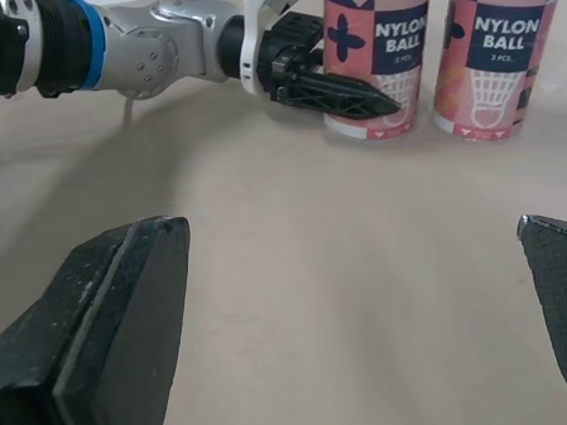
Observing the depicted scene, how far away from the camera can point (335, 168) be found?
1.047 feet

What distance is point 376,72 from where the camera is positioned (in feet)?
1.033

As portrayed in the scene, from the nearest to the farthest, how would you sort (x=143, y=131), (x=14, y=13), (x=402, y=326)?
(x=402, y=326) < (x=14, y=13) < (x=143, y=131)

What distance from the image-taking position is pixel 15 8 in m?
0.285

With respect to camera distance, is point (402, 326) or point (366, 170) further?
point (366, 170)

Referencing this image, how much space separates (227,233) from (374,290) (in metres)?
0.088

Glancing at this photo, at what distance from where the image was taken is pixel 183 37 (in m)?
0.361

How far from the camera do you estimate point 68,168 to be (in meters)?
0.338

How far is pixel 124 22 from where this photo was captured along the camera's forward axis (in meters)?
0.335

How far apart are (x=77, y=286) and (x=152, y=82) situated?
0.321 metres

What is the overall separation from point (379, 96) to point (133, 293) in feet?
0.917

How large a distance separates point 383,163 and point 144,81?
182 mm

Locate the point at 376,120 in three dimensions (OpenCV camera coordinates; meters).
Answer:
(0.064, -0.063, 0.333)

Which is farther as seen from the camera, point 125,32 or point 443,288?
point 125,32

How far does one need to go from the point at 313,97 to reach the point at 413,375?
0.658 ft

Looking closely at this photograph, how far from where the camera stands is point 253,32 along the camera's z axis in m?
0.340

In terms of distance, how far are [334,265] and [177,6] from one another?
0.235m

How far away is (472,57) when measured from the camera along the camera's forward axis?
0.305 meters

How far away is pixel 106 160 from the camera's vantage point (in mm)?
342

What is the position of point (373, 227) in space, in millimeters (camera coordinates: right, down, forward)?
(50, 8, 272)

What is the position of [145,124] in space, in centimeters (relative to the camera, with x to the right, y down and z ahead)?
(-10.4, -6.7, 37.7)

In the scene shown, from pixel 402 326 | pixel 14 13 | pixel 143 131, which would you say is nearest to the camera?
pixel 402 326

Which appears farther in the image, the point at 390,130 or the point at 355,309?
the point at 390,130
